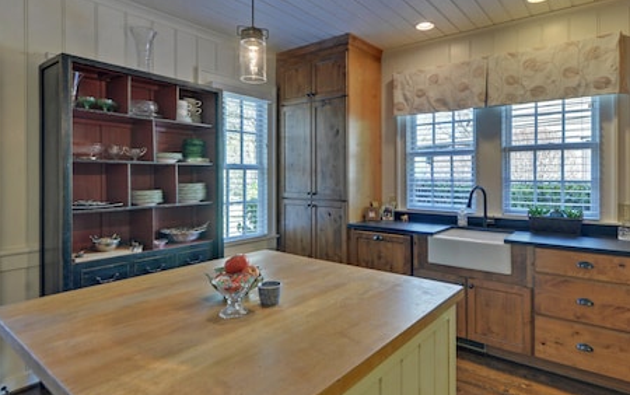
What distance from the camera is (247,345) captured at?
1.18m

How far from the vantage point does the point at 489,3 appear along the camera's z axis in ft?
9.53

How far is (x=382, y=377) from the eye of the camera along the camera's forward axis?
1.21 m

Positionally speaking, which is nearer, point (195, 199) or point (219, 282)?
point (219, 282)

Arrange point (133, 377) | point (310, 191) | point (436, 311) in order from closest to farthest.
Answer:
point (133, 377), point (436, 311), point (310, 191)

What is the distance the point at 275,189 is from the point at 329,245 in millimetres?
878

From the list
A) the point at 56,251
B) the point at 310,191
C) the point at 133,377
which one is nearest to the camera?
the point at 133,377

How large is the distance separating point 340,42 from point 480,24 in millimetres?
1224

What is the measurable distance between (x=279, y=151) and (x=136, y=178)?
1471mm

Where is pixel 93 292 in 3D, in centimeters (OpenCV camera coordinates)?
(-91, 39, 175)

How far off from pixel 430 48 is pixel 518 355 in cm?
274

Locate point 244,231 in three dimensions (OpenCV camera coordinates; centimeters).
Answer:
(-68, 34, 402)

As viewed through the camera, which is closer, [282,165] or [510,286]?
[510,286]

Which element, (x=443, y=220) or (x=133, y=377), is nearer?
(x=133, y=377)

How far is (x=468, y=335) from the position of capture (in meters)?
3.01

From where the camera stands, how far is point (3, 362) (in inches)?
104

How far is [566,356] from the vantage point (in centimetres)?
255

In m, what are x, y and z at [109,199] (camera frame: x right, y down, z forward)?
(-1.47, 0.02, 3.04)

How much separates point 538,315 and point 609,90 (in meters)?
1.68

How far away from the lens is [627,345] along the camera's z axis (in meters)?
2.33

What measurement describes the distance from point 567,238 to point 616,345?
75 cm

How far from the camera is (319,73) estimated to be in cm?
387

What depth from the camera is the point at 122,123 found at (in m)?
3.16
